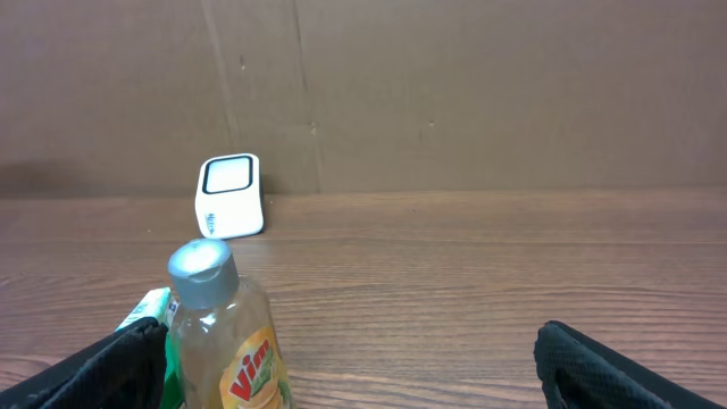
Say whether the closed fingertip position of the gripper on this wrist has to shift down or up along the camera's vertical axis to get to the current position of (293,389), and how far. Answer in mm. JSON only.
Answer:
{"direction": "down", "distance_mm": 116}

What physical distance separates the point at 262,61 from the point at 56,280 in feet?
1.360

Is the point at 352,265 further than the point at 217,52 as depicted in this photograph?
No

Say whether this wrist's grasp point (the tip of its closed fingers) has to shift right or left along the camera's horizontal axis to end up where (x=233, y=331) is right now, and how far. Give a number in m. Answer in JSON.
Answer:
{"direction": "left", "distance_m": 0.066}

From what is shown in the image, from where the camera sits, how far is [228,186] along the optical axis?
532mm

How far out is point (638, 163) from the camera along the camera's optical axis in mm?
559

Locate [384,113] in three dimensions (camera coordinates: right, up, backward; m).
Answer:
(0.039, 0.142, -0.585)

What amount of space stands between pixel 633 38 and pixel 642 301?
1.178 feet

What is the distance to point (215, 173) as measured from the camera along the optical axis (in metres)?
0.554

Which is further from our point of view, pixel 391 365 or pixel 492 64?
pixel 492 64

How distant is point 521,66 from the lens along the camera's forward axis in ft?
1.727

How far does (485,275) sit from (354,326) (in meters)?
0.159

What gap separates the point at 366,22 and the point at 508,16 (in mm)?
197

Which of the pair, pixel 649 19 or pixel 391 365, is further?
pixel 649 19

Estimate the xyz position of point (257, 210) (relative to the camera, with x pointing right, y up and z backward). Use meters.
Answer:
(-0.146, -0.011, -0.522)

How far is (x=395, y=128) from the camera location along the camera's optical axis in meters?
0.594

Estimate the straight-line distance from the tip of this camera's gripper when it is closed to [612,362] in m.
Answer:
0.055

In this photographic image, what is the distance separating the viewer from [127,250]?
0.525m

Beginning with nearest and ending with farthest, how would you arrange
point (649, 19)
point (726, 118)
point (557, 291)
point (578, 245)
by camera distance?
point (557, 291)
point (578, 245)
point (649, 19)
point (726, 118)

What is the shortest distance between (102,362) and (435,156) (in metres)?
0.568

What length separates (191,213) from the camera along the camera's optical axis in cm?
62.7

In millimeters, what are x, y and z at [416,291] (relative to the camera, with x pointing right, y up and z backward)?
(60, -95, -395)

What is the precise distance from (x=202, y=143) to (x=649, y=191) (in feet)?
2.420

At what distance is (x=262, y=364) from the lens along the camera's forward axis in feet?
0.677

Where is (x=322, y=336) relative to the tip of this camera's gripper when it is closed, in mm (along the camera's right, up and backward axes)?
(-36, -92, -253)

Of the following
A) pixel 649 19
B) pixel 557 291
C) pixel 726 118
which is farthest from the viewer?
pixel 726 118

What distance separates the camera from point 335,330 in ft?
1.160
